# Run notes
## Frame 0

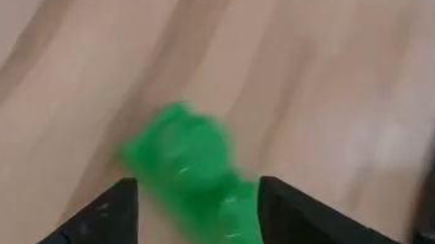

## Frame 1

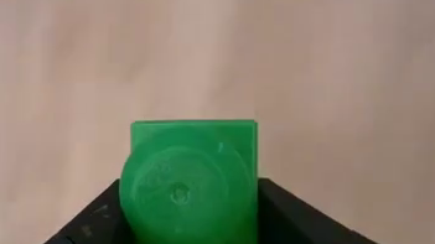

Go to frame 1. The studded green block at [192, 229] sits eight centimetres from the camera.
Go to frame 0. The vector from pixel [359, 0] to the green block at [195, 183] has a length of seventeen centimetres.
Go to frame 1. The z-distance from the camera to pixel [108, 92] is twenty-four centimetres.
